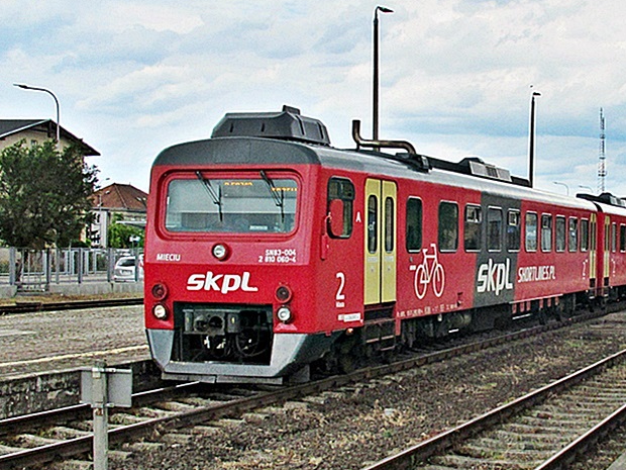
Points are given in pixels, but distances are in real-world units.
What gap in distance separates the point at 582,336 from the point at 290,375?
33.0 ft

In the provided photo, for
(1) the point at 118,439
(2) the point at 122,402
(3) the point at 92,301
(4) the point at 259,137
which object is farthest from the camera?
(3) the point at 92,301

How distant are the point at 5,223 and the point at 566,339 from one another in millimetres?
19994

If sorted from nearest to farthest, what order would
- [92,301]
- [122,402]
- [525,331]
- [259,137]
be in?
[122,402] → [259,137] → [525,331] → [92,301]

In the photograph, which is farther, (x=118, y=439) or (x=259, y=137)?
(x=259, y=137)

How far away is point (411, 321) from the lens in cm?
1612

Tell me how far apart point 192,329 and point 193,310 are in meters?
0.20

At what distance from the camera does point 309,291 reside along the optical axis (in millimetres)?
12288

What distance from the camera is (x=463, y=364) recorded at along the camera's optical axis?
16238 millimetres

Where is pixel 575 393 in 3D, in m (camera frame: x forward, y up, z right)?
(13.50, -1.88, 3.10)

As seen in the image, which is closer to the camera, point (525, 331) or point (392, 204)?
point (392, 204)

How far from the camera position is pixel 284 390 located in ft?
41.6

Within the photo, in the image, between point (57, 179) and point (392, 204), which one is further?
point (57, 179)

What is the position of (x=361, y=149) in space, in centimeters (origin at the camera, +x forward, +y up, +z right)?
(1645, 122, 70)

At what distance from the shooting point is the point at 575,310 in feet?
90.7

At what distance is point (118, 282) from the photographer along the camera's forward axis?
126ft

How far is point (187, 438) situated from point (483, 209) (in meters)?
9.01

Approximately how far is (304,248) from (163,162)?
2.12 m

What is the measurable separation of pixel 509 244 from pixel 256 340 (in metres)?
8.06

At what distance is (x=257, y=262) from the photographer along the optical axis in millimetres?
12531

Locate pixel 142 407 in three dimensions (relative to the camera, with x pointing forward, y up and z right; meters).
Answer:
(11.94, -1.74, -1.70)

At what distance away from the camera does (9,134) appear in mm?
66247

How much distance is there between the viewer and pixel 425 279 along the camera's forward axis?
15.8m
